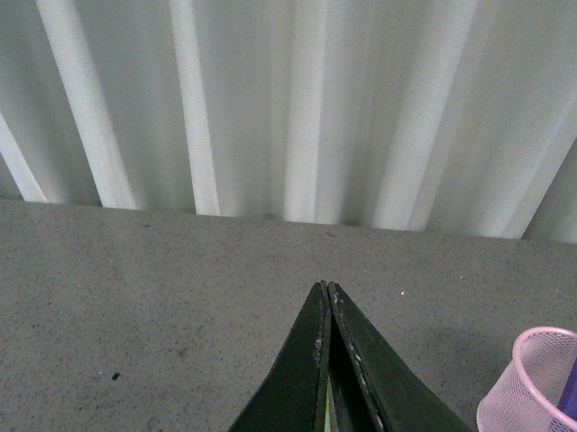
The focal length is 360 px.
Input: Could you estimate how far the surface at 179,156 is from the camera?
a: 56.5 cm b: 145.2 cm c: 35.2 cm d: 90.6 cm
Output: a: 56.5 cm
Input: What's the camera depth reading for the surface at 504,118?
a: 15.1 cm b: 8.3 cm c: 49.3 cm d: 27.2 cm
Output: c: 49.3 cm
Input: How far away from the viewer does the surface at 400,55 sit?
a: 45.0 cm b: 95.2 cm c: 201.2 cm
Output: a: 45.0 cm
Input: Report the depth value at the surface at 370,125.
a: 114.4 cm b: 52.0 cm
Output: b: 52.0 cm
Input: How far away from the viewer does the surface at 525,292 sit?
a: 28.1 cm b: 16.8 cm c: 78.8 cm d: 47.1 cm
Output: d: 47.1 cm
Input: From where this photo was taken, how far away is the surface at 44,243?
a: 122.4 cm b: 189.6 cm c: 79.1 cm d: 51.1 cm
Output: d: 51.1 cm
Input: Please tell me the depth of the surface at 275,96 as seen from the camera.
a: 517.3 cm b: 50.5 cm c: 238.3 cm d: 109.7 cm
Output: b: 50.5 cm
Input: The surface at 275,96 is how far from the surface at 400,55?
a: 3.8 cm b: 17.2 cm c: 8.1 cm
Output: b: 17.2 cm
